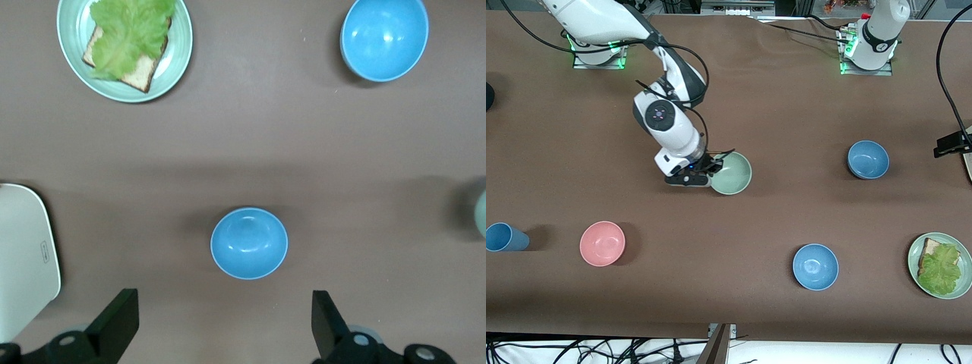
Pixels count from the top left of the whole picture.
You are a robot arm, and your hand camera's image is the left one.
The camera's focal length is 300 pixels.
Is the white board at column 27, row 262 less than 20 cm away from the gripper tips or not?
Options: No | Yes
No
